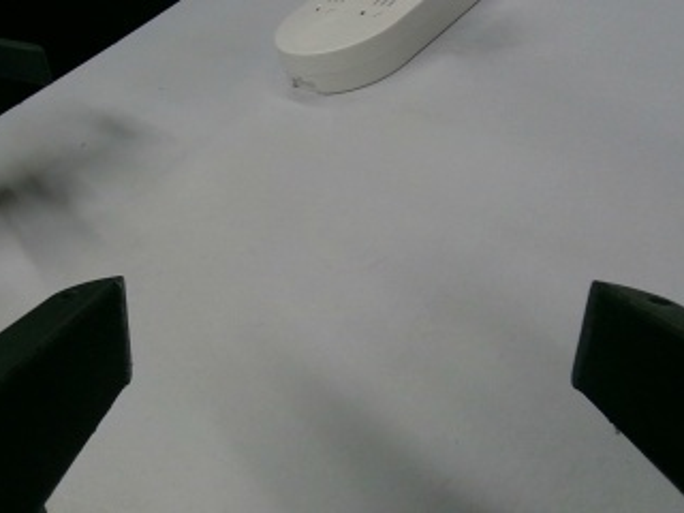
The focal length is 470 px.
please estimate depth for pixel column 464, row 469
Roughly is fine.
Along the camera's viewing axis, pixel column 464, row 469 is 148 millimetres out.
Tell me the distance between the camera and pixel column 565, row 441. Roughly is fine.
The camera sees pixel column 565, row 441 at a depth of 146 millimetres.
From where this photo was taken, how far away is pixel column 39, row 289? Roughly is fine.
From the viewpoint of this photo, pixel column 39, row 289 is 262 millimetres away.
Quick check: how far is pixel column 118, row 210 from pixel column 144, row 204? Roughly is fine.
Measured point to point, pixel column 118, row 210 and pixel column 144, row 204 are 20 millimetres apart.
For my depth test, please say which of pixel column 144, row 204 and pixel column 146, row 122 is the farther object.
Depth comparison of pixel column 144, row 204 and pixel column 146, row 122: the farther is pixel column 146, row 122.
